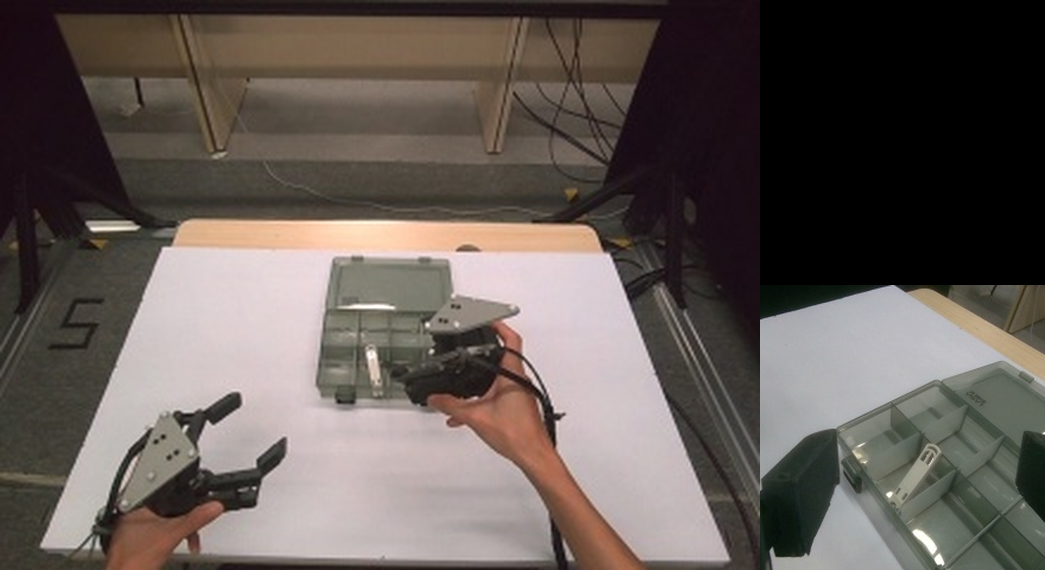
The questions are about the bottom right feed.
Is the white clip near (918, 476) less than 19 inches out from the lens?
Yep
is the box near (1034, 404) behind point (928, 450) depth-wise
Yep
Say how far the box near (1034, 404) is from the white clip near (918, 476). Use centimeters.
20.2 centimeters
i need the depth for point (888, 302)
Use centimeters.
48.3 centimeters
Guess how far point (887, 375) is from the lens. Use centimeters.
35.3 centimeters
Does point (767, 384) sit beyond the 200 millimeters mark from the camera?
Yep
